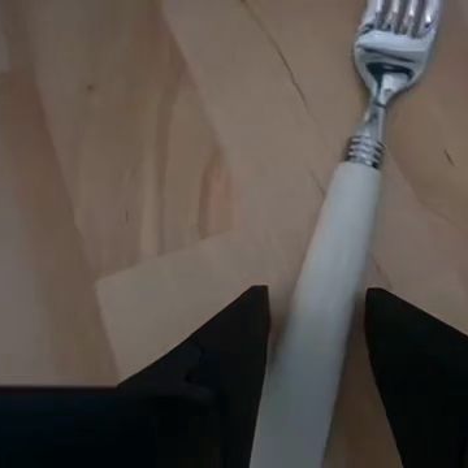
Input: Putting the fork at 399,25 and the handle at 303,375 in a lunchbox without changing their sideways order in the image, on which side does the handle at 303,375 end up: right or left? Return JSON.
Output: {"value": "left"}
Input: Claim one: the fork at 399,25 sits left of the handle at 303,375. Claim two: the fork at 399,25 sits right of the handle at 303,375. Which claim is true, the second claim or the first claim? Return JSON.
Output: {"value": "the second claim"}
